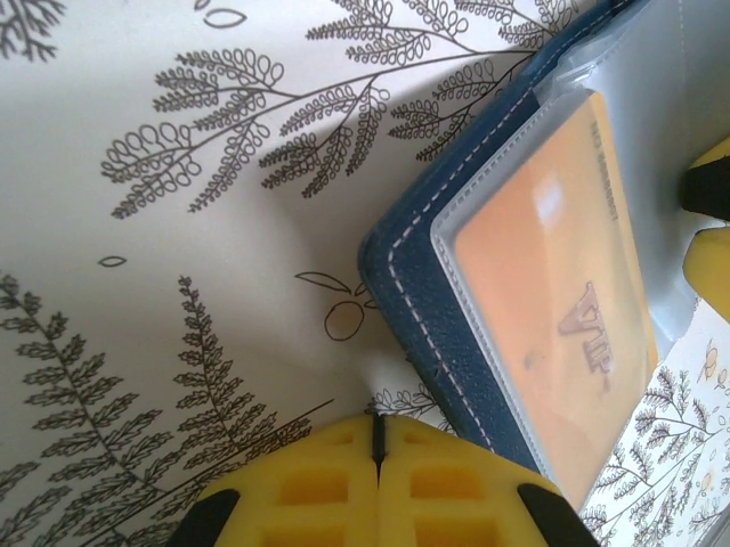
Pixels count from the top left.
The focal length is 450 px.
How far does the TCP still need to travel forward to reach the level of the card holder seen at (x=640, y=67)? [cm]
That'd be 4.6 centimetres.
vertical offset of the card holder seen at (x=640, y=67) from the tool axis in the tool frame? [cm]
Jog 7.0 centimetres up.
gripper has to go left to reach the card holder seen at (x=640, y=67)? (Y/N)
N.
